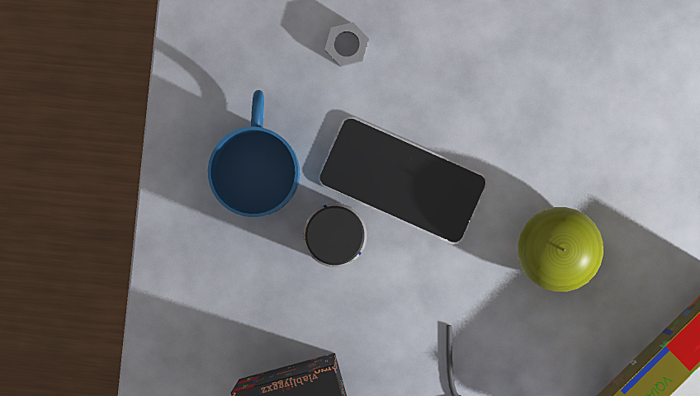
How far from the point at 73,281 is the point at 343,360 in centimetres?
94.5

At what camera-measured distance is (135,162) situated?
3.26 meters

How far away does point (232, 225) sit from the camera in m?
2.39

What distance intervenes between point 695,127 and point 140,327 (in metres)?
0.58

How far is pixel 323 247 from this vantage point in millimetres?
2262

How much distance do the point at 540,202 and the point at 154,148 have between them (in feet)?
1.25

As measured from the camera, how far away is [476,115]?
94.19 inches

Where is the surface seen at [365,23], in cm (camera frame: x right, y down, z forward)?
(1.5, -17.1, 239.3)

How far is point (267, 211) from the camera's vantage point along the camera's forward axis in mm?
2311

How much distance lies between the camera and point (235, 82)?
2.39 m

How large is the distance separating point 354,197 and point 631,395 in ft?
1.09

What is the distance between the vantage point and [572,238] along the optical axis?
2.32 metres

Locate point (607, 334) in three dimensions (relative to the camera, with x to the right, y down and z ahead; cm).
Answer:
(25.3, 13.4, 239.2)

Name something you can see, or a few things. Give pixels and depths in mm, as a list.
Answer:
- mug (253, 167): 2388 mm
- nut (352, 30): 2372 mm

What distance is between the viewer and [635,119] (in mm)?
2393
